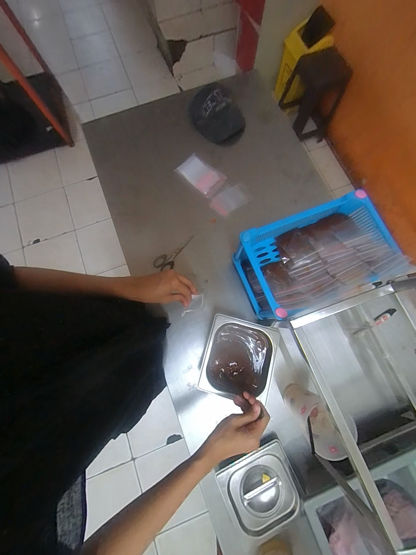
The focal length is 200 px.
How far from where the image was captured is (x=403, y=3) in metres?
1.047

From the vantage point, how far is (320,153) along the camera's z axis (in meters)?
1.574

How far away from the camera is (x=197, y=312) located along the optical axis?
1.903 ft

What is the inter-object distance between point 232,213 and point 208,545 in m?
1.770

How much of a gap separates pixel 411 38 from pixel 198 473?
87.37 inches

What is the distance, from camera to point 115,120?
2.337 feet

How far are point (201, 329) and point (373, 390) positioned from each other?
0.521m

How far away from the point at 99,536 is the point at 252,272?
0.550 meters

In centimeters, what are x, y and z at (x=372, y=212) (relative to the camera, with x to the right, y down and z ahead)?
(36.5, -14.5, 43.9)

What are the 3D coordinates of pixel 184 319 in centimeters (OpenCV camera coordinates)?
(-6.9, 12.2, 57.9)

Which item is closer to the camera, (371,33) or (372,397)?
(372,397)

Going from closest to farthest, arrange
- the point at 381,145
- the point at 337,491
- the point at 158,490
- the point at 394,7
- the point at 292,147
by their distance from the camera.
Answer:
the point at 158,490 → the point at 337,491 → the point at 292,147 → the point at 394,7 → the point at 381,145

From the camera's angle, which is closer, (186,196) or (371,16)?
(186,196)

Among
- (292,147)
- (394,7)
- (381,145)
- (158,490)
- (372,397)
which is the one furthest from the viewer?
(381,145)

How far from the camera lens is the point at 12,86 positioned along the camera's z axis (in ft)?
4.931

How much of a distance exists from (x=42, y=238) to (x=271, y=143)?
5.696ft

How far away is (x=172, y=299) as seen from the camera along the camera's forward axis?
39.3 centimetres

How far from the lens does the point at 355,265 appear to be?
0.417 meters

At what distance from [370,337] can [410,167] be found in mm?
1812

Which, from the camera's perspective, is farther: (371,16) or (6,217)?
(6,217)

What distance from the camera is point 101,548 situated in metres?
0.275

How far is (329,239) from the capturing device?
43.4 centimetres

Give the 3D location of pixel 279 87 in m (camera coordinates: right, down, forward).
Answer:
(0.585, -1.560, 1.622)
